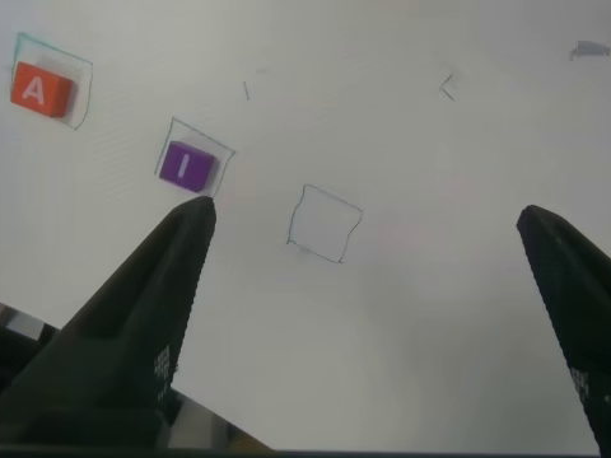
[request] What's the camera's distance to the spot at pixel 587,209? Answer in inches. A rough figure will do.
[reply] about 12 inches
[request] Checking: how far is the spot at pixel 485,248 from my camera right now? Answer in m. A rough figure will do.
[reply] about 0.32 metres
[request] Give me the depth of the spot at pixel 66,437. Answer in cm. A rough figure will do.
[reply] about 6 centimetres
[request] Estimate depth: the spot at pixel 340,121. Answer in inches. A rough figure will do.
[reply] about 12 inches
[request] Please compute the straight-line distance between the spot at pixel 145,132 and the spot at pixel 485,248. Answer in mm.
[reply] about 277 millimetres
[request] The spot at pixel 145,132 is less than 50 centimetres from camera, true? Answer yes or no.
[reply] yes
